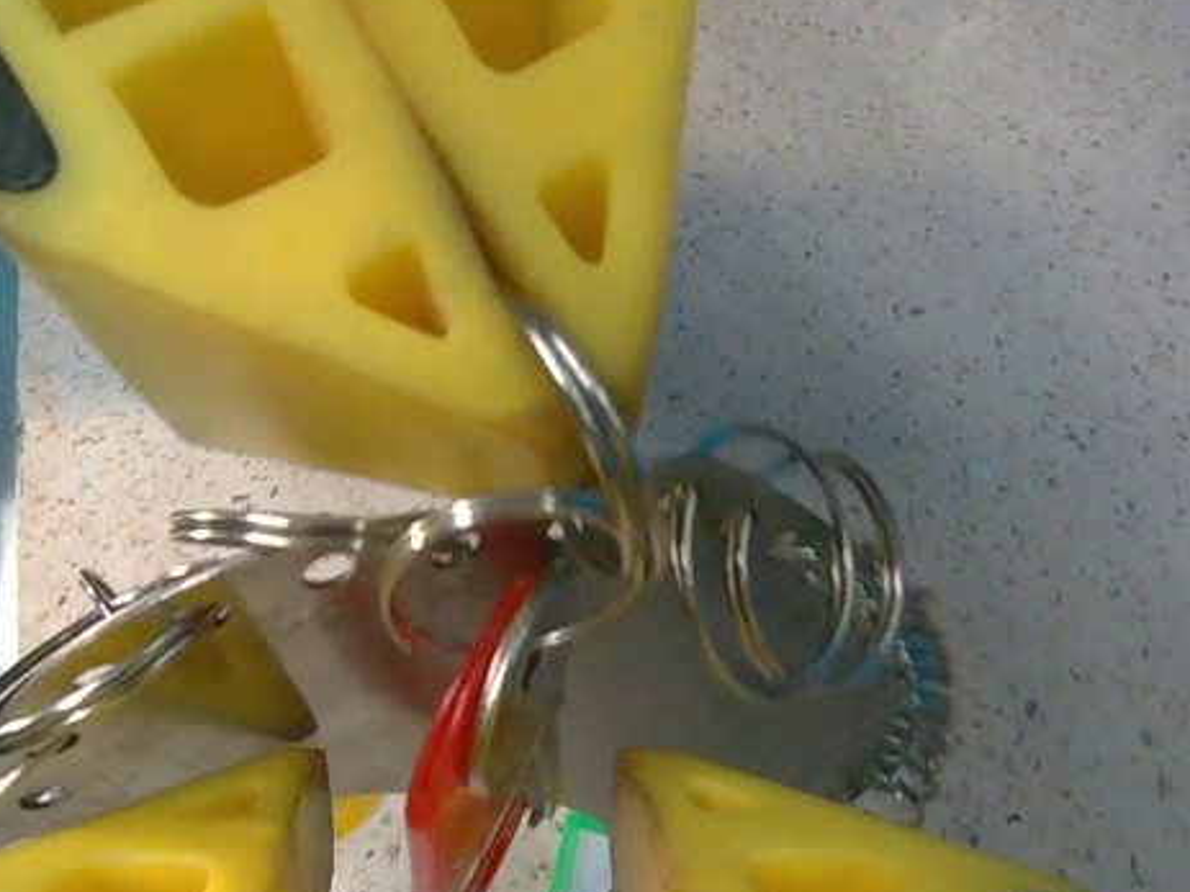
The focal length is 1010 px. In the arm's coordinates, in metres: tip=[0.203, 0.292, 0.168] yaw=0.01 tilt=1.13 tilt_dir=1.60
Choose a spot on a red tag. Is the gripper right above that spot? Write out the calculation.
Red tag: pixel (461, 829)
Where the gripper would land: (471, 800)
Error right in the picture ≈ -0.001 m
Error up in the picture ≈ -0.002 m
Picture right, in the arm's axes = (cos(yaw), sin(yaw)) = (cos(0.01), sin(0.01)) = (1.000, 0.010)
Picture up, in the arm's axes = (-sin(yaw), cos(yaw)) = (-0.010, 1.000)
Move = error right × picture right + error up × picture up = -0.001 × (1.000, 0.010) + (-0.002) × (-0.010, 1.000) = (-0.001, -0.002) m
Target = tip + move = (0.203, 0.292) + (-0.001, -0.002) = (0.202, 0.290) m
Distance to move = √((-0.001)² + (-0.002)²) = 0.002 m
Lined up (within 0.02 m)? 0.002 < 0.02, so yes
